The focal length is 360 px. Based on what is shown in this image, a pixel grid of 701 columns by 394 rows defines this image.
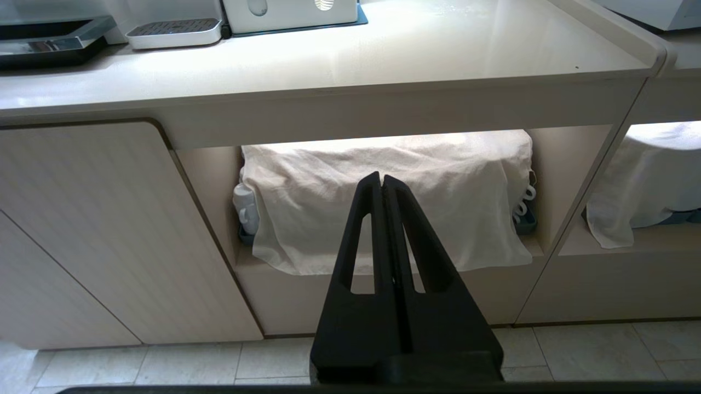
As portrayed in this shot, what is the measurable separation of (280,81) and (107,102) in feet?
0.925

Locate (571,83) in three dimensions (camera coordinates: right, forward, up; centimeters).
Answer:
(35.5, 56.2, 19.0)

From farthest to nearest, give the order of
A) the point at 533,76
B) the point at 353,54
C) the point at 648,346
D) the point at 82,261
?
1. the point at 648,346
2. the point at 82,261
3. the point at 353,54
4. the point at 533,76

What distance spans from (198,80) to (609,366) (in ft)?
4.479

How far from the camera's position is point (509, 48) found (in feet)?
2.070

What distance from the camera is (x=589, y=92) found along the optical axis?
57.3 centimetres

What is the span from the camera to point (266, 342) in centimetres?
119.0

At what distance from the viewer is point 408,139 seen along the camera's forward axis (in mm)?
924

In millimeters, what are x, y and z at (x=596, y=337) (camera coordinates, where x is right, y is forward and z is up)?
(801, 1139, -439)

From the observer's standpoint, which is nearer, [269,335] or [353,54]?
[353,54]

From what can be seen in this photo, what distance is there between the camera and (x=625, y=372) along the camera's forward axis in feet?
3.484

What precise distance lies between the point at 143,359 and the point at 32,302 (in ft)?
1.210

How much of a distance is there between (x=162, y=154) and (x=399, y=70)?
44.3cm

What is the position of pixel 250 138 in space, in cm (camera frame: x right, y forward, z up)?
(-17.5, 62.8, 11.2)

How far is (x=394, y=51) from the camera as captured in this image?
2.132 feet

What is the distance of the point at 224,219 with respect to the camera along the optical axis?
86.1cm

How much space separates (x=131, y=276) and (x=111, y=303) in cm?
16.9

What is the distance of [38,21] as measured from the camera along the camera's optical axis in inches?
28.66

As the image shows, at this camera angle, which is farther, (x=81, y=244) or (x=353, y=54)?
(x=81, y=244)

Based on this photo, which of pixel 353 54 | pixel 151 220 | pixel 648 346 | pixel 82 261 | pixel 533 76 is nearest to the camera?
pixel 533 76

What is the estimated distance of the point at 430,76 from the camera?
1.871 feet

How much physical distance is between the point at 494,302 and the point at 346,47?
0.825 m

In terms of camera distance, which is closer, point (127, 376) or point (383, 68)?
point (383, 68)
